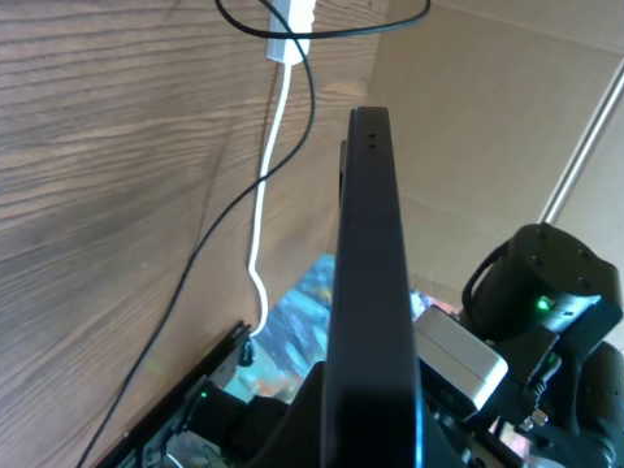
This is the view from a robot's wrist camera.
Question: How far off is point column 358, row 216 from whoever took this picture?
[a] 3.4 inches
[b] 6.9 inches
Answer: [a] 3.4 inches

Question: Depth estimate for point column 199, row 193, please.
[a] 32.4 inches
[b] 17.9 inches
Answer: [b] 17.9 inches

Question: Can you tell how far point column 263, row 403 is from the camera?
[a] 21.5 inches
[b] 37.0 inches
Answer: [a] 21.5 inches

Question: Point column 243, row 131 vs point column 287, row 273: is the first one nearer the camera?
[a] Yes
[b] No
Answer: [a] Yes

